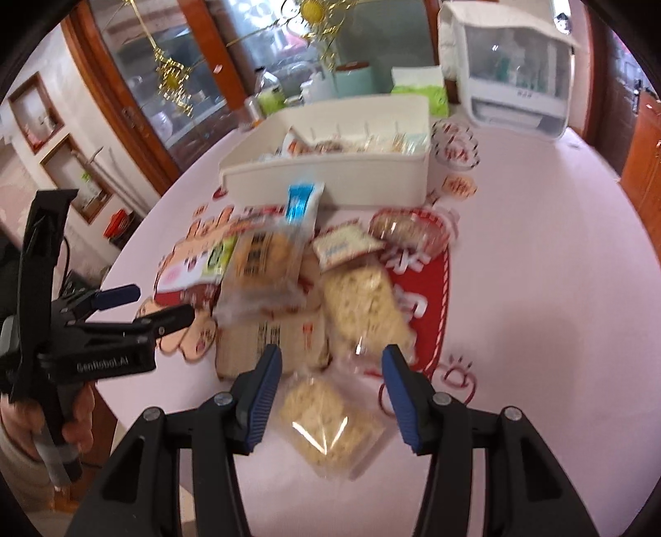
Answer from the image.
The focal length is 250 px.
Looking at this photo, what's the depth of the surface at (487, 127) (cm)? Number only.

38.3

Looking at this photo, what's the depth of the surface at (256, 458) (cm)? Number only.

18.2

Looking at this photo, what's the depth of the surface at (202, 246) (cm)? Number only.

37.1

